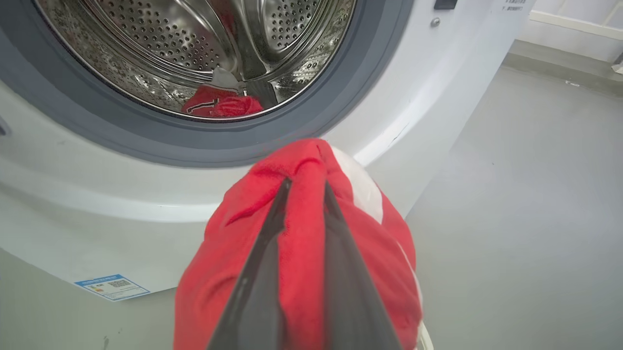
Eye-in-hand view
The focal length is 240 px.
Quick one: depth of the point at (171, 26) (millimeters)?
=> Estimated at 489 millimeters.
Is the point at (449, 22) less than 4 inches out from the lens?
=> No
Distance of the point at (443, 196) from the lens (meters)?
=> It's roughly 0.646 meters from the lens.
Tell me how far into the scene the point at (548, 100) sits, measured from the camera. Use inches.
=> 39.4 inches.
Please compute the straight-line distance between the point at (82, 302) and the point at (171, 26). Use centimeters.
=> Close to 58.6 centimeters.
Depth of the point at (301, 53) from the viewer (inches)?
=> Approximately 22.9 inches.
